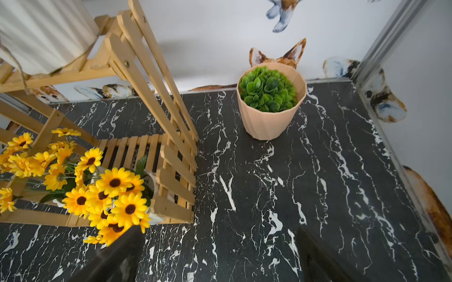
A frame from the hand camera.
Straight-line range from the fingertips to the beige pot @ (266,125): 267 millimeters.
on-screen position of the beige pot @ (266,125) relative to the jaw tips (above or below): Above.
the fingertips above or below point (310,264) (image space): Above.
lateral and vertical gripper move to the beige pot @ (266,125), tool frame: 95 millimeters to the right, 30 millimeters down.
